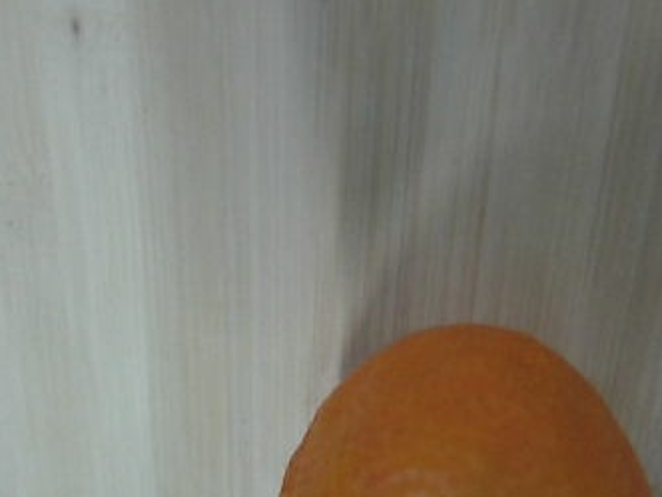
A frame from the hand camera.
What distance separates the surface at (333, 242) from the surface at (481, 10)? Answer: Roughly 6 centimeters in a straight line.
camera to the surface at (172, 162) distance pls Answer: 20 centimeters.
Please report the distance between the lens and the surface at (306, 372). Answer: 21 centimeters.
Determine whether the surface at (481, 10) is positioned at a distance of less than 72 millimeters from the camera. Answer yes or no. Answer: no
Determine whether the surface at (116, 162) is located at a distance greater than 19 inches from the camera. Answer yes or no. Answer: no
